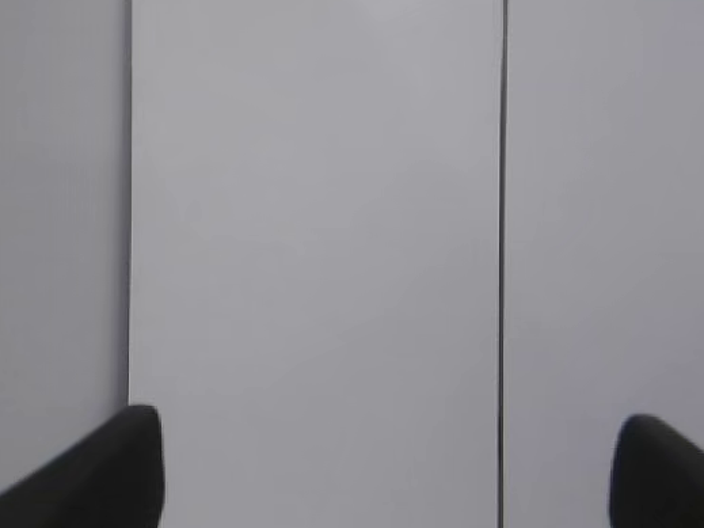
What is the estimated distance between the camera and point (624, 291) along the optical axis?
0.474 meters

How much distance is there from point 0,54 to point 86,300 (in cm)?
19.1

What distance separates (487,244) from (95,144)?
32.6 centimetres

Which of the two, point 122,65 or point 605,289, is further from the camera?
point 122,65

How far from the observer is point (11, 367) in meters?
0.498

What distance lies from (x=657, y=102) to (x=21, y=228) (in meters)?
0.469

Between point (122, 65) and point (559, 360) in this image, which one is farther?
point (122, 65)

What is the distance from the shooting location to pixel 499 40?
0.491 meters

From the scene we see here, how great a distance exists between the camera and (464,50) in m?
0.494

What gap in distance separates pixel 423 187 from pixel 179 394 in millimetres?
245

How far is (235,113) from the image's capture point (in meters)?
0.519

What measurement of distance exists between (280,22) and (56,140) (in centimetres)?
19.3

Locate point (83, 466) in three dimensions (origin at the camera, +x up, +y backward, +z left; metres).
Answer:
(-0.028, -0.096, 0.037)

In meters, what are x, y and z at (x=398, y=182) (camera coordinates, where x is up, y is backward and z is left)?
(0.061, -0.498, -0.035)

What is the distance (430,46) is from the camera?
1.631 ft

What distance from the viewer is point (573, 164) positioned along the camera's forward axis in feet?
1.582

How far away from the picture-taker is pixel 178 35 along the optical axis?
1.732 feet

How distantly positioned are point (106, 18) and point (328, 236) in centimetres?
26.4

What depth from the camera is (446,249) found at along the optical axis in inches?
19.39

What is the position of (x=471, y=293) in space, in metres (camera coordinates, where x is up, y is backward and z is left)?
(-0.022, -0.490, -0.088)
